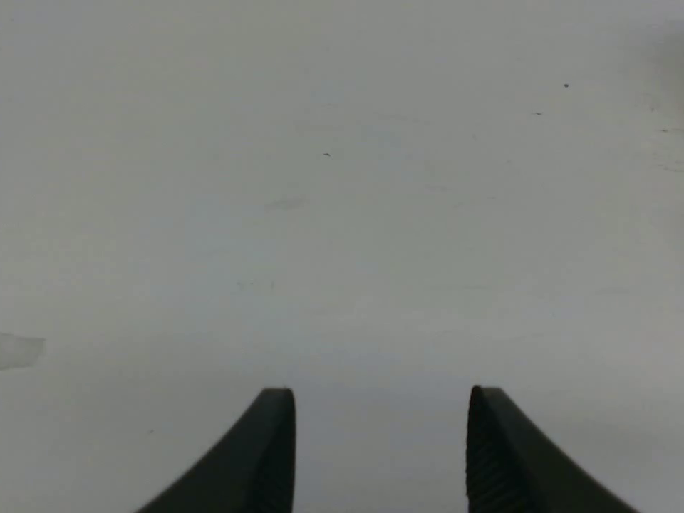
Q: What depth does the camera see the spot at pixel <525, 477> at? (in millimeters) Reply in plain English.
A: The range from the camera to the spot at pixel <525, 477> is 84mm.
Q: depth from camera for the spot at pixel <202, 300>
(in millimeters) Reply in plain English.
A: The camera depth at the spot at pixel <202, 300> is 278mm.
Q: From this vantage point, how far off is the spot at pixel <620, 370>? (in millimeters) Reply in plain English.
A: From where the picture was taken, the spot at pixel <620, 370> is about 260mm away.
Q: How far into the scene is the spot at pixel <267, 128>, counting from the camera? (in millimeters) Reply in plain English.
A: Measured from the camera, the spot at pixel <267, 128> is 375mm away.
Q: Which one is farther, camera-wise: the spot at pixel <269, 479> or the spot at pixel <578, 236>? Reply in plain English.
A: When the spot at pixel <269, 479> and the spot at pixel <578, 236> are compared by camera distance, the farther is the spot at pixel <578, 236>.
